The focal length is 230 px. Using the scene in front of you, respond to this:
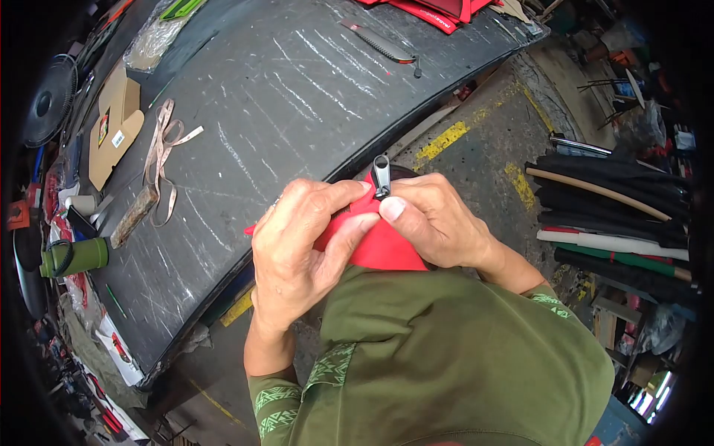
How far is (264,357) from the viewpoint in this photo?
0.261m

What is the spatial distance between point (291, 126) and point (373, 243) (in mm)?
249

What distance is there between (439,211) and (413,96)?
28.0cm

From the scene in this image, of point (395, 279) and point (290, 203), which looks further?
point (395, 279)

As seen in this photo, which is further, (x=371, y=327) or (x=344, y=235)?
(x=371, y=327)

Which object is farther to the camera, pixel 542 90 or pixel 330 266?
pixel 542 90

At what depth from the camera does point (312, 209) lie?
0.140 metres

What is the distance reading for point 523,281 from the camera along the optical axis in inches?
10.39

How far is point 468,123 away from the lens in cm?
117.9

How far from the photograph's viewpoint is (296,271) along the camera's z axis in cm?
14.9

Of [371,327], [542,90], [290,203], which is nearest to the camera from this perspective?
[290,203]

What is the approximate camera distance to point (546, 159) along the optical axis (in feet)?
3.899

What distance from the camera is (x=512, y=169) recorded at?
1.226 meters

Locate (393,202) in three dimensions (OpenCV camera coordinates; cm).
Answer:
(2.6, -2.2, 16.5)

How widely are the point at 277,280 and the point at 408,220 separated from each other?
4.05 inches

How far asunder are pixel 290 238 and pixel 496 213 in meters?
1.428

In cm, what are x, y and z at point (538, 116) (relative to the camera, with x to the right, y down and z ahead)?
(139.1, -90.1, 117.0)

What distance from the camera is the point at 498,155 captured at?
120.8 centimetres

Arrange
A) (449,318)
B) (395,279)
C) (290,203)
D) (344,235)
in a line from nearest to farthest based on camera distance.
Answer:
1. (290,203)
2. (344,235)
3. (449,318)
4. (395,279)

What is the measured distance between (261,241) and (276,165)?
0.809 ft

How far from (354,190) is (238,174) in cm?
30.3

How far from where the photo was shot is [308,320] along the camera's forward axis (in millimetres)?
577

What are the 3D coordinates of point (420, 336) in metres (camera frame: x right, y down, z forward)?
(0.074, 0.122, 0.244)
